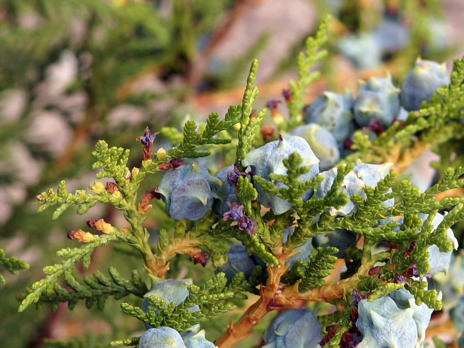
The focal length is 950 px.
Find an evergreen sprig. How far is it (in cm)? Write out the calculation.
Location: (185, 309)
Edge pixels: (126, 312), (233, 294)
Size in pixels = sqrt((233 - 126)^2 + (312 - 294)^2) = 109 px
True size ≈ 2.3 cm
Depth = focal length * true size / size in pixels = 950 * 2.3 / 109 = 20.0 cm
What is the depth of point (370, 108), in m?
0.252
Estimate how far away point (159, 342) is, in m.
0.198
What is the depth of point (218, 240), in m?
0.220
